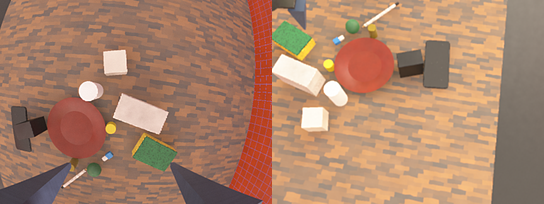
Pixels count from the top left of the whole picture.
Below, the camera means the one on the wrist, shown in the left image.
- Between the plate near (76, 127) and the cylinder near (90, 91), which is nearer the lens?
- The cylinder.
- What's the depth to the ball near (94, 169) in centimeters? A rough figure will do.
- 34 centimeters.
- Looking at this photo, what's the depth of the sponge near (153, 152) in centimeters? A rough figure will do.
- 35 centimeters.
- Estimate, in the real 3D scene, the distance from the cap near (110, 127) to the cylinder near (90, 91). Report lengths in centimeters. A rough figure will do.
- 12 centimeters.
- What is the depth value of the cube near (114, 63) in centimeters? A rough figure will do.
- 31 centimeters.
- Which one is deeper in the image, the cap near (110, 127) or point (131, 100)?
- The cap near (110, 127).
